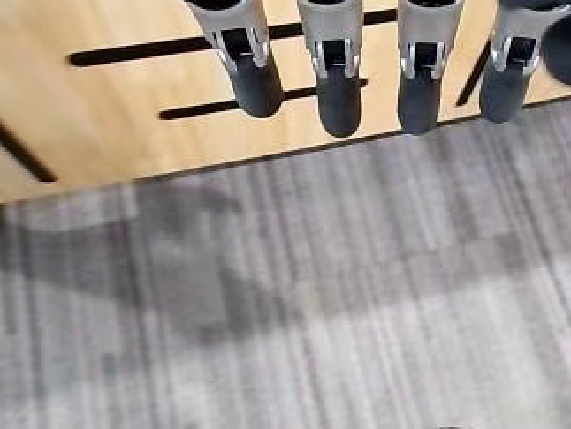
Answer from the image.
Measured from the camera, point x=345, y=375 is 60.4 centimetres away.
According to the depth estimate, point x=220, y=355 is 62.4 centimetres from the camera.
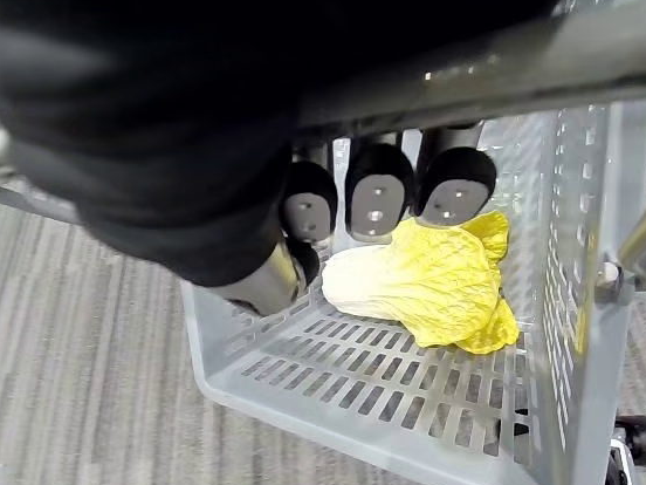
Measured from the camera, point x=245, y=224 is 6.9 centimetres away.
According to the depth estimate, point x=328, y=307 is 36.4 centimetres from the camera.
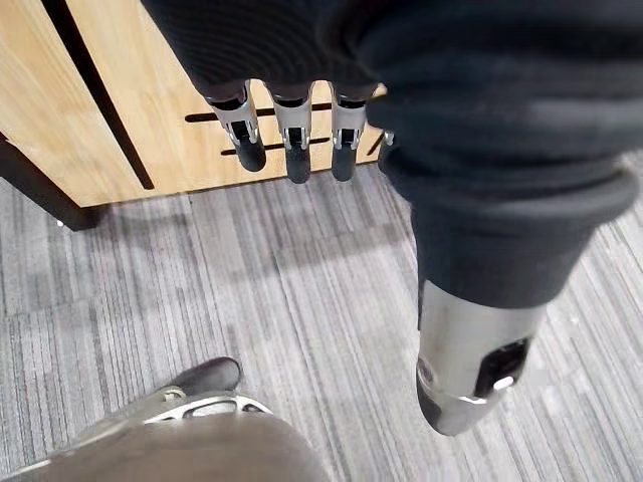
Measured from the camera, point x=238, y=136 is 14.5 centimetres away.
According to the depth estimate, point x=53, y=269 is 55.3 centimetres from the camera.
